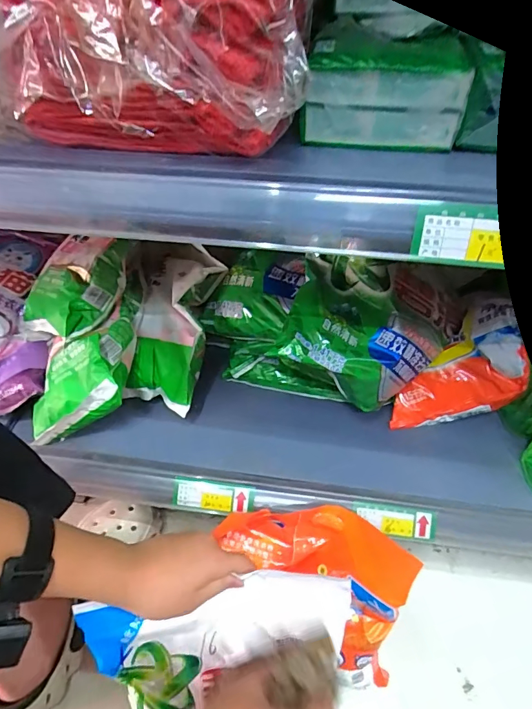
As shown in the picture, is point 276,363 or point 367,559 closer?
point 367,559

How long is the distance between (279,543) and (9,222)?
41.2cm

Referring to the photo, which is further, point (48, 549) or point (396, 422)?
point (396, 422)

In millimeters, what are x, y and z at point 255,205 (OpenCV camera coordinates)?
(-7, -103, 290)

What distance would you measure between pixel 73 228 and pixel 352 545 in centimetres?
41.0

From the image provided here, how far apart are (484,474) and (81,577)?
45.5cm

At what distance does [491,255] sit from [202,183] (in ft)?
0.65

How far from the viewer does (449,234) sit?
10.66 inches

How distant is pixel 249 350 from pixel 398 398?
20.8 cm

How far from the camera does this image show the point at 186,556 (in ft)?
1.26

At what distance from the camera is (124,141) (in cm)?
29.3

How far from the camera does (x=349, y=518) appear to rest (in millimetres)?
462

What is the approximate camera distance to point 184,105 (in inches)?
10.44

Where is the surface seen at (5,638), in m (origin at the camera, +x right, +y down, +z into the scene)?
(-0.184, 0.200, 0.296)

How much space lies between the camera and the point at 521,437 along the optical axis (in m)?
0.54

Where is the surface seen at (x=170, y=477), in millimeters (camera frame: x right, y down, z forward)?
(-117, 151, 514)

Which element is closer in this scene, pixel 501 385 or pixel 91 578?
pixel 91 578

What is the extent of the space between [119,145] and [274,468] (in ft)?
1.28

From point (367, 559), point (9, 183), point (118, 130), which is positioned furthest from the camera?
point (367, 559)

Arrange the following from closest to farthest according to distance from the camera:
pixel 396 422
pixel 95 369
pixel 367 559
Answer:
1. pixel 367 559
2. pixel 95 369
3. pixel 396 422

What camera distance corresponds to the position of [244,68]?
239 millimetres

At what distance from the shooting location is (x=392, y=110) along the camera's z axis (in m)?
0.29

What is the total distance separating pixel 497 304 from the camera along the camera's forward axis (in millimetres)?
495
